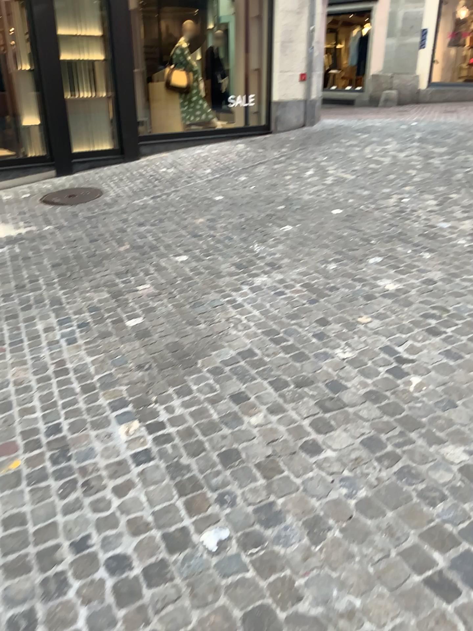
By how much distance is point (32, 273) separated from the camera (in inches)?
165

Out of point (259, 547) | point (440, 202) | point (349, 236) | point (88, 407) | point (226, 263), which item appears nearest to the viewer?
point (259, 547)

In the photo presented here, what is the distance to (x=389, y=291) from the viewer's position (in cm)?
324

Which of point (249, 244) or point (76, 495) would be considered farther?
point (249, 244)

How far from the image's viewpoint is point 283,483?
1.92m

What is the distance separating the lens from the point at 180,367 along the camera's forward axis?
271cm

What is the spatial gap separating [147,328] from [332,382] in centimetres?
122

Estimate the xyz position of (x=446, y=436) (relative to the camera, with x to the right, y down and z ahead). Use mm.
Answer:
(822, 499, 2047)

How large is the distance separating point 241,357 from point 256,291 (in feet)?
2.70

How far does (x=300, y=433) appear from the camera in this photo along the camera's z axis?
2154 mm

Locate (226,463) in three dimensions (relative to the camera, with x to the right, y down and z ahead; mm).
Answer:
(-34, 604, 2043)

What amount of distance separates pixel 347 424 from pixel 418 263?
1799 mm

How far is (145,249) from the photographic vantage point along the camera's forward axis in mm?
4477

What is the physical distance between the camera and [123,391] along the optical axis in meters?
2.56

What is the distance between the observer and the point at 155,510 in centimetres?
186

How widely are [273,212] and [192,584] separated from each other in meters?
3.86

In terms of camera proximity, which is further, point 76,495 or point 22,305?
point 22,305

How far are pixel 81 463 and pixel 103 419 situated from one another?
11.6 inches

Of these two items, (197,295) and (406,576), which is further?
(197,295)

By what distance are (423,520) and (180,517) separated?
0.81 metres

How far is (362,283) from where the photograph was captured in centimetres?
339

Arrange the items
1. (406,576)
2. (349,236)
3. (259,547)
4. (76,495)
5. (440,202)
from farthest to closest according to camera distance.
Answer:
1. (440,202)
2. (349,236)
3. (76,495)
4. (259,547)
5. (406,576)

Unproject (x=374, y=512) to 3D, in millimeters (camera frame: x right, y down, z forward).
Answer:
(466, 684, 1756)
